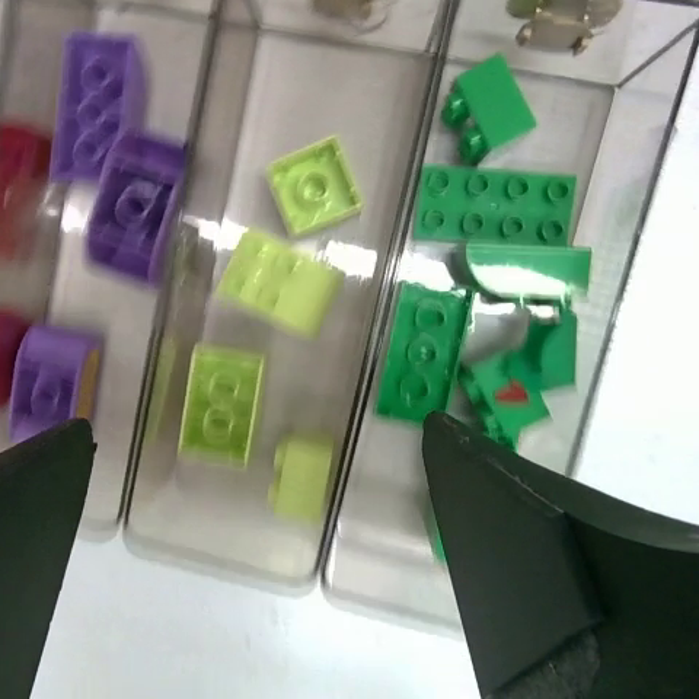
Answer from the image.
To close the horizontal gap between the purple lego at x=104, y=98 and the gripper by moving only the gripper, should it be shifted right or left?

left

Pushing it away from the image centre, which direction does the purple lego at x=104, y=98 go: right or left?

left

